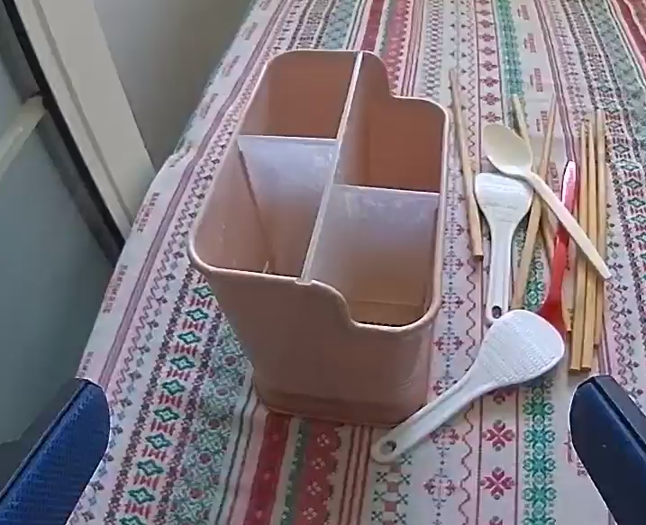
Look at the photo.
From the viewpoint of this photo, the spot at 5,497 is 6.9 cm away.
Out of the spot at 587,240 and the spot at 487,476, the one further from the camera is the spot at 587,240.
The Euclidean distance from the spot at 487,476 to the spot at 541,50 measures 43.6 cm.
In this image, the depth of the spot at 632,227 is roughly 36.5 cm.
Along the camera's viewing axis, the spot at 541,50 is 51.7 cm out.
The camera is separated from the spot at 270,23 by 58.9 cm.
From where the picture was taken, the spot at 382,164 is about 33.5 cm away.
The vector from the spot at 587,240 to the spot at 632,227 has a length of 5.4 cm.
